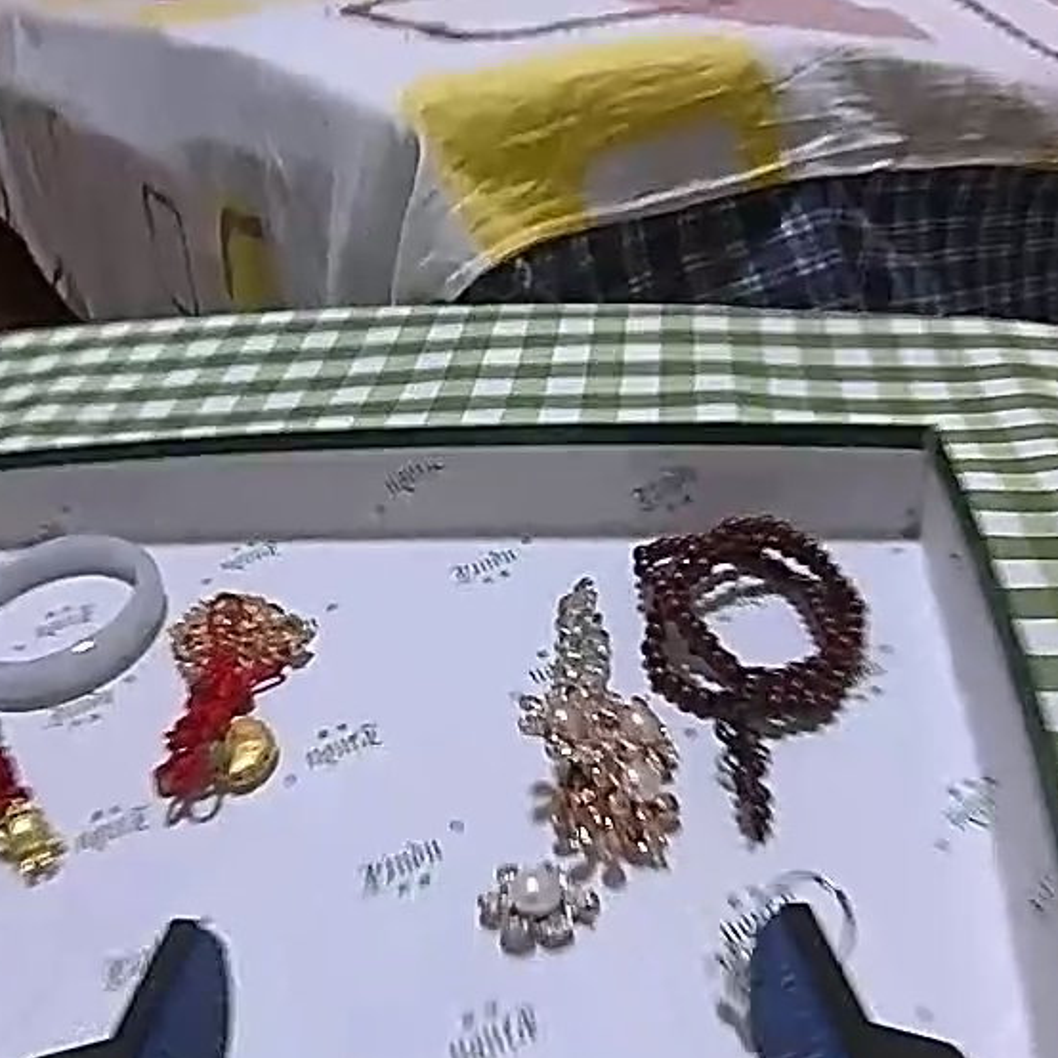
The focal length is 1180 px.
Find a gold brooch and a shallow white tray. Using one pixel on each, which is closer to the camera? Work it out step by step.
Gold brooch: pixel (604, 755), depth ~ 26.7 cm
Shallow white tray: pixel (1018, 749), depth ~ 22.5 cm
Compare the depths: 22.5 < 26.7
Closer: shallow white tray
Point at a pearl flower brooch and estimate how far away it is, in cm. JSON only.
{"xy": [531, 900], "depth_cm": 23.8}
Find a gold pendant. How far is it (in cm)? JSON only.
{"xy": [31, 843], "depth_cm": 26.2}
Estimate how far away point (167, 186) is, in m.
0.81
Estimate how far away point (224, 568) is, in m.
0.34
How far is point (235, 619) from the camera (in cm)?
31.1
